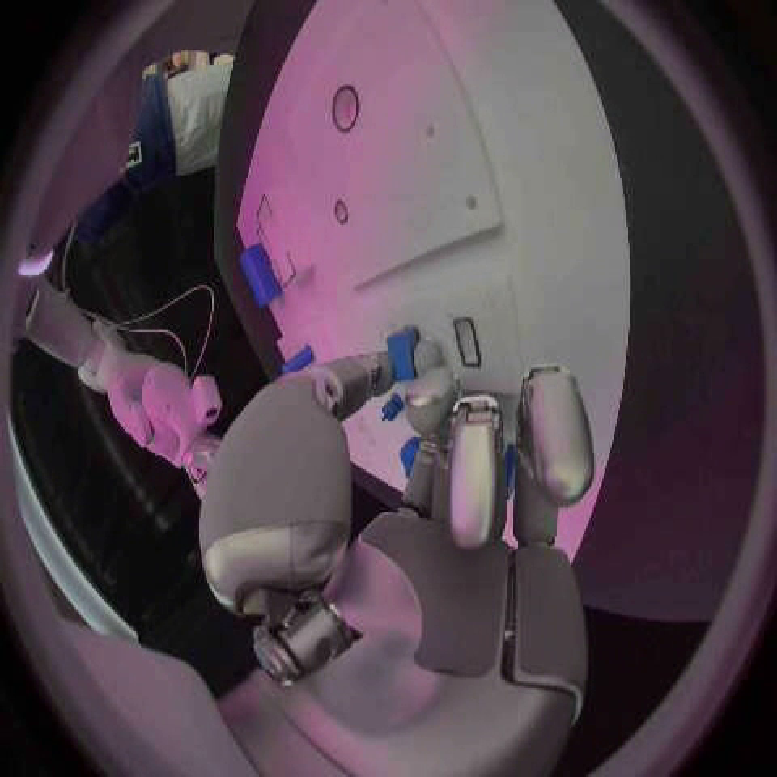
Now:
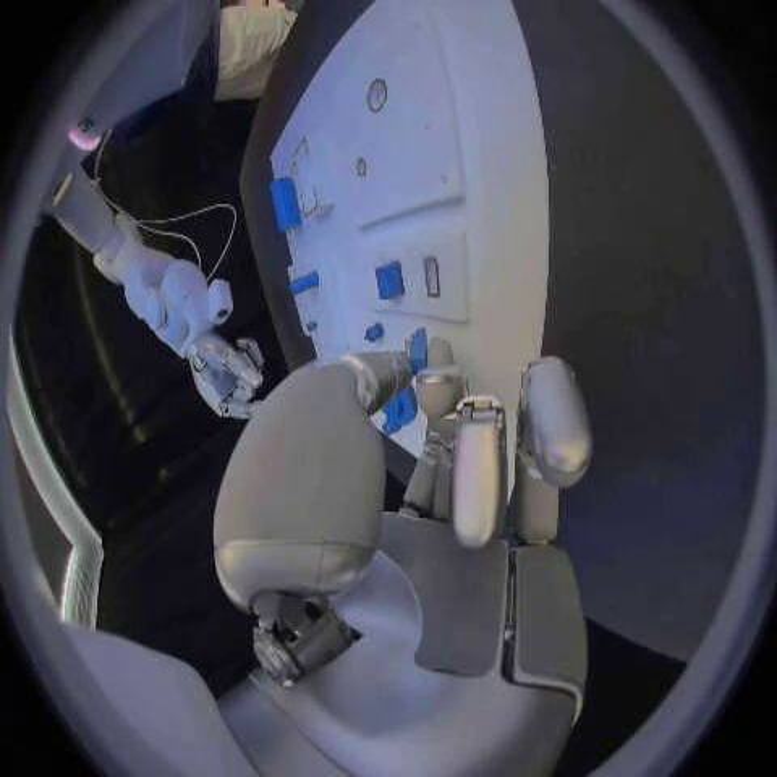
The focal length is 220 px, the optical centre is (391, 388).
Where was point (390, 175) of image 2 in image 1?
[386, 213]
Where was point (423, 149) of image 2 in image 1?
[429, 166]
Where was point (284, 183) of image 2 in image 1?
[255, 252]
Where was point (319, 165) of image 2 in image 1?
[289, 223]
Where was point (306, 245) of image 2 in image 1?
[293, 317]
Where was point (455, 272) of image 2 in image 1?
[502, 333]
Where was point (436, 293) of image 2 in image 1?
[475, 363]
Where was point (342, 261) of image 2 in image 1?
[338, 331]
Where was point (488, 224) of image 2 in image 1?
[541, 258]
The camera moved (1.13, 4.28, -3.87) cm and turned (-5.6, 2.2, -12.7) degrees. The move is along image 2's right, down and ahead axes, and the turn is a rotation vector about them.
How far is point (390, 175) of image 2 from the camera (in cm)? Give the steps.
In image 1: (386, 213)
Lens distortion: too large to triangulate
Depth by eye ≈ 13.5 cm
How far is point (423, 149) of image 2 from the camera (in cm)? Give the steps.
In image 1: (429, 166)
Lens distortion: too large to triangulate
Depth by eye ≈ 10.9 cm
